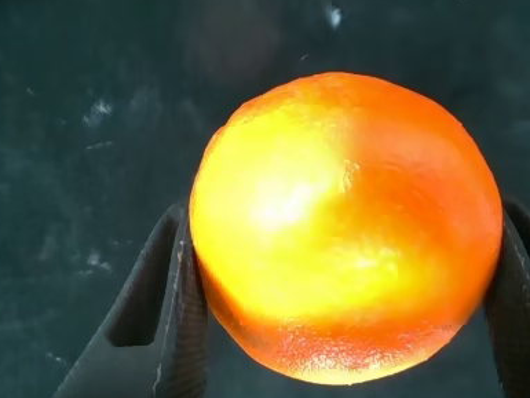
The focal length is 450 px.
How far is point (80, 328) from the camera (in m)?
0.173
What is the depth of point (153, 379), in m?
0.074
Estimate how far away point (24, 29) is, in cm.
13.2
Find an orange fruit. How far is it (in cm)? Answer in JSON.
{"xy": [347, 205], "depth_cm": 8.2}
